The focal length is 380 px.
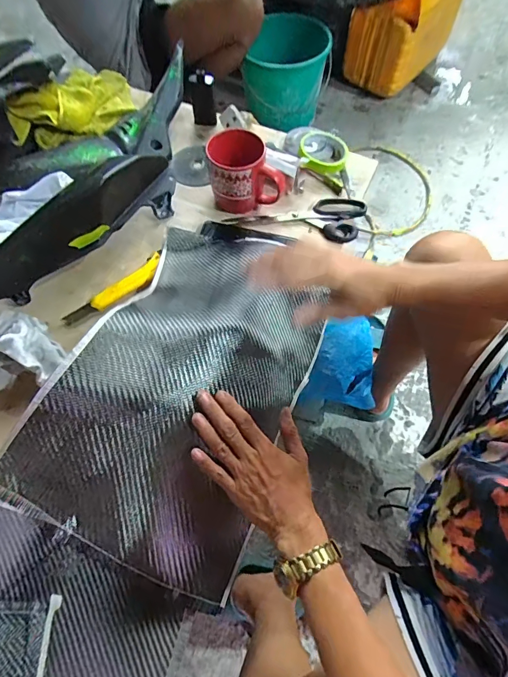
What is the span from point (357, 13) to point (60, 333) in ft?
4.17

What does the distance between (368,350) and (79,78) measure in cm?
79.6

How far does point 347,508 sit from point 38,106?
0.96 m

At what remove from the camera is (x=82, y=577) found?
419 mm

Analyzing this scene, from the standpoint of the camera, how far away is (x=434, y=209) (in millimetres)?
1090

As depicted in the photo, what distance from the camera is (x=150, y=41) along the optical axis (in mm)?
1020

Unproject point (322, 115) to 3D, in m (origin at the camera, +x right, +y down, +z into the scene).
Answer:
(0.234, -0.761, 1.286)

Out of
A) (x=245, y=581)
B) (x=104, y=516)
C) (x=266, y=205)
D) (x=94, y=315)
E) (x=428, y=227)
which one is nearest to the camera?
(x=104, y=516)

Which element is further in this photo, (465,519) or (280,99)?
(280,99)

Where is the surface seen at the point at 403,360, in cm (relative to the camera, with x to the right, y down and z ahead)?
(32.6, 4.9, 82.1)

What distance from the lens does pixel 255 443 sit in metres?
0.41

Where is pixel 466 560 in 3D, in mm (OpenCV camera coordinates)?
(207, 216, 366)

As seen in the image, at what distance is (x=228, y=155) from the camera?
558 millimetres

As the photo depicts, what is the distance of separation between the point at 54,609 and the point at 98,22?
1.32 metres

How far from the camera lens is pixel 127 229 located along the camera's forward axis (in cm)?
61.5

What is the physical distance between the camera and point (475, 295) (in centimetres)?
40.8

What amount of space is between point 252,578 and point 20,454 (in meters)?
0.54

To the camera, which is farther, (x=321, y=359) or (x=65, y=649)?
(x=321, y=359)

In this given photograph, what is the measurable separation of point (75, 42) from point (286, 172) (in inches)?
35.96

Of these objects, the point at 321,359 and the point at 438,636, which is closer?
the point at 438,636

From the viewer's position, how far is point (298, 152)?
68.6 centimetres

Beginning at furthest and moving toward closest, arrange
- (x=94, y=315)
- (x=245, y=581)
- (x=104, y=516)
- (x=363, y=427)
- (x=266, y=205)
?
(x=363, y=427)
(x=245, y=581)
(x=266, y=205)
(x=94, y=315)
(x=104, y=516)

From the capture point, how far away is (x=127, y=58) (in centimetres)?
107.4
